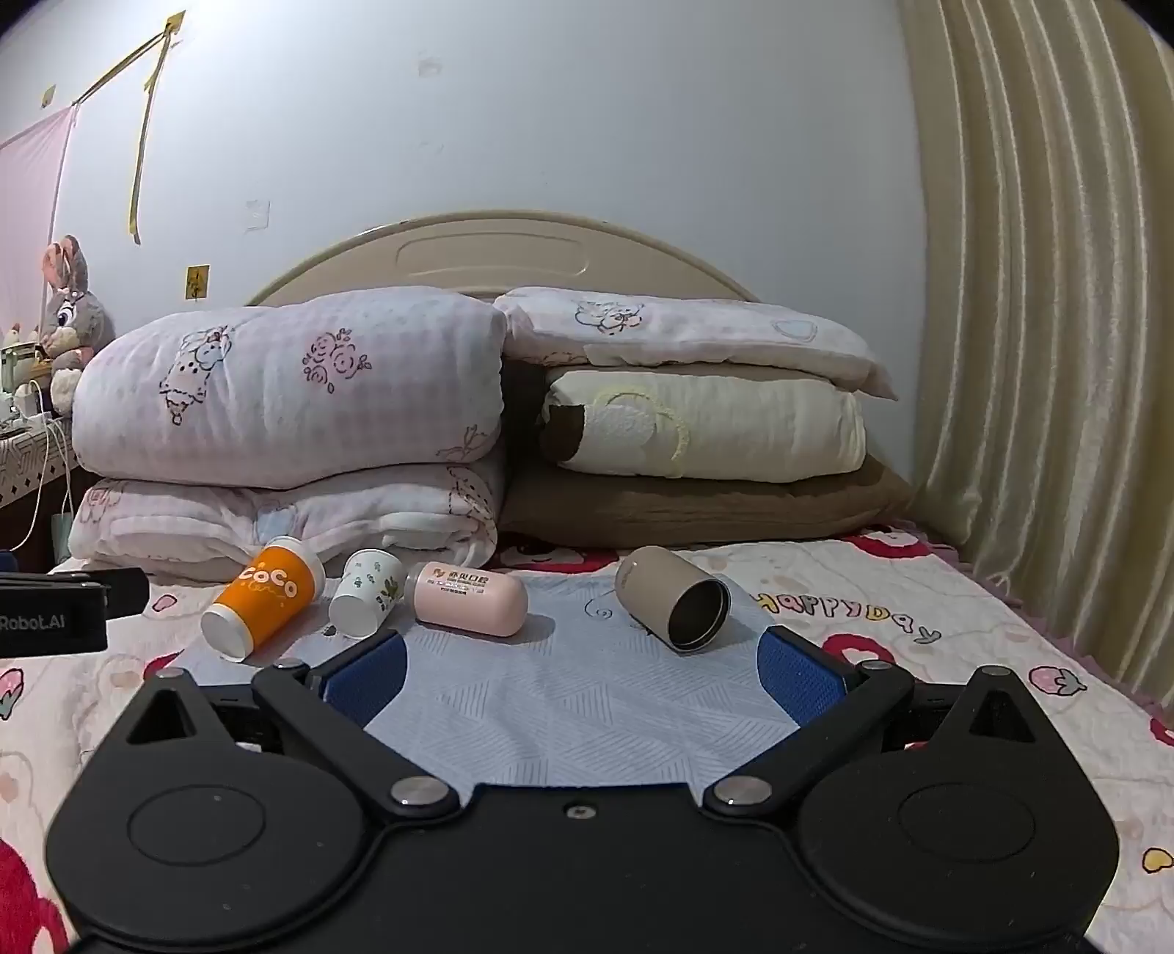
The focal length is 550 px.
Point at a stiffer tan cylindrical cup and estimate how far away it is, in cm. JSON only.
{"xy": [674, 597], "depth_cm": 47.7}
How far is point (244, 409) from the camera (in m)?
0.548
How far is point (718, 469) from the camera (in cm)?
75.5
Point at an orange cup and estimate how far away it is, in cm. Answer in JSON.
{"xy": [283, 581], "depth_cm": 48.9}
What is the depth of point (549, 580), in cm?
62.6
